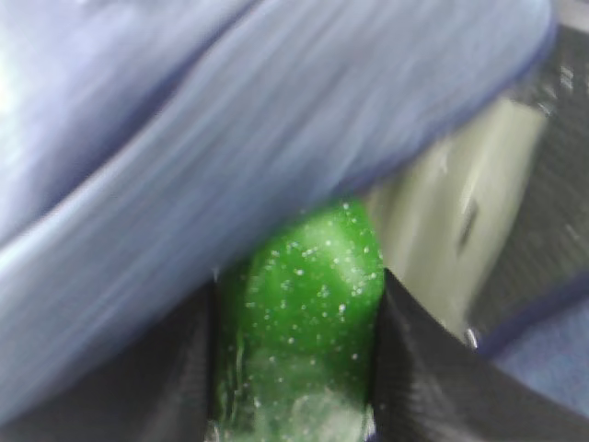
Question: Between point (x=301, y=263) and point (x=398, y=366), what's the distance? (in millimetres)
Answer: About 26mm

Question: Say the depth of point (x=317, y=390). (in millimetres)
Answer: About 94mm

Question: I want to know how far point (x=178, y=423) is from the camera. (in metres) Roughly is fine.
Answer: About 0.07m

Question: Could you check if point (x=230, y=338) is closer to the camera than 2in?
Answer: No

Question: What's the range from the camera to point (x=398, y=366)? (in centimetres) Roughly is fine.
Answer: About 9cm

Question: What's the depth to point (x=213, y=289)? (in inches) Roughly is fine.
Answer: About 4in

